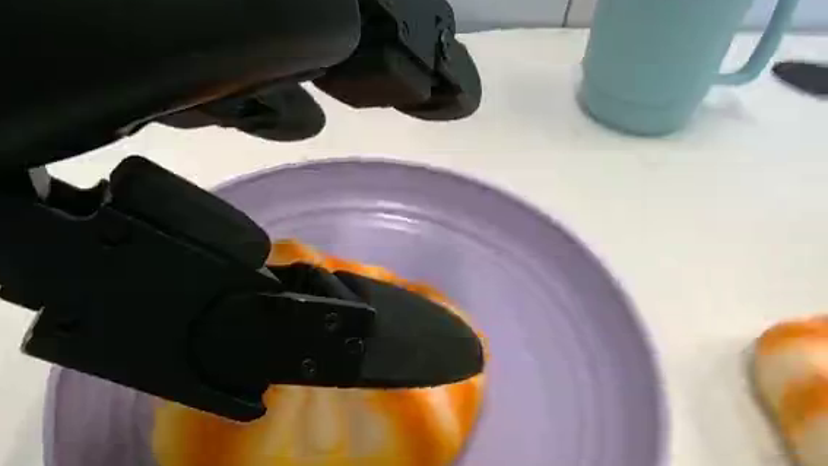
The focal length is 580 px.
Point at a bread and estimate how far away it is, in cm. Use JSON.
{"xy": [330, 446], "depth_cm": 15.6}
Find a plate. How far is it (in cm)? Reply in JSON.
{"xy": [581, 327], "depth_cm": 20.2}
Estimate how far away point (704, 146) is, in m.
0.315
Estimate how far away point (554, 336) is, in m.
0.203
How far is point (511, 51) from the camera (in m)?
0.404
